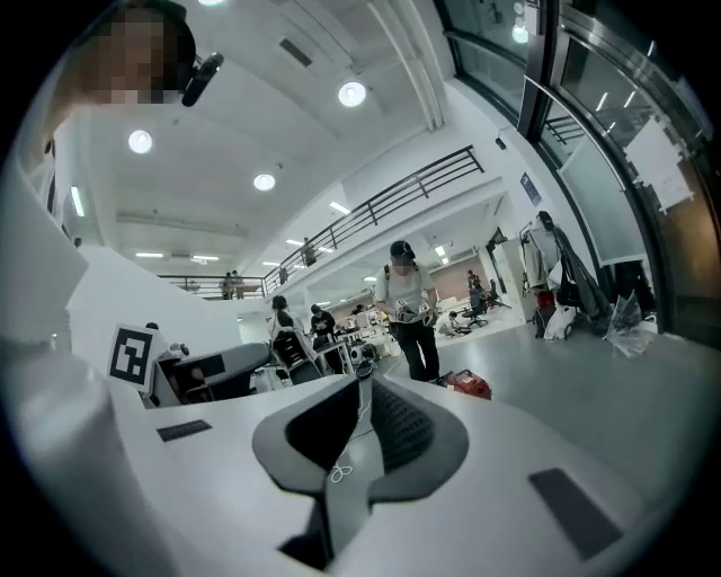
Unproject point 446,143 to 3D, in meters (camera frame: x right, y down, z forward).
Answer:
(1.861, -3.392, 2.949)

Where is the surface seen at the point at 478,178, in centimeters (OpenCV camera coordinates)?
(212.2, -212.6, 250.8)

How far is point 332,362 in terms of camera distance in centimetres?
327.8

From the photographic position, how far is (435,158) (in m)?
3.12

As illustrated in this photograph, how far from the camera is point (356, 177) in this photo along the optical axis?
13.943 ft

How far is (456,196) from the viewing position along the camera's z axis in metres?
2.78

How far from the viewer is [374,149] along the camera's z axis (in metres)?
3.73

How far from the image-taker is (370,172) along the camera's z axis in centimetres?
401.6

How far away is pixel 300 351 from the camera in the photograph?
178.2 centimetres

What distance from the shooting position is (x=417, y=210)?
3.15 metres

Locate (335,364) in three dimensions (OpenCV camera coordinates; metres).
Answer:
(-0.619, 1.495, 3.280)

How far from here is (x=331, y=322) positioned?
11.150ft
